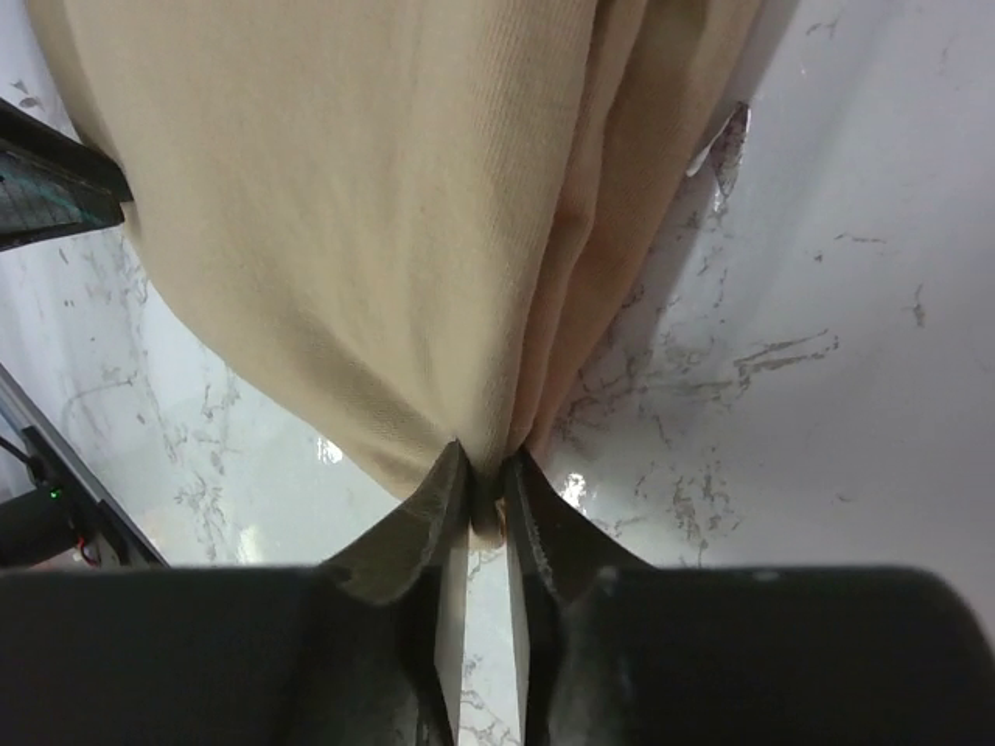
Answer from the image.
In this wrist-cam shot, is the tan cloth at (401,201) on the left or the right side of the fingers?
The answer is left.
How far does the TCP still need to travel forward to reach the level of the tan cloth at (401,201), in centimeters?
About 4.1 cm, forward only.
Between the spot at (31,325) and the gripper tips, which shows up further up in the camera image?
The spot at (31,325) is further up in the camera image.
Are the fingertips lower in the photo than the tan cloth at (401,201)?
Yes.
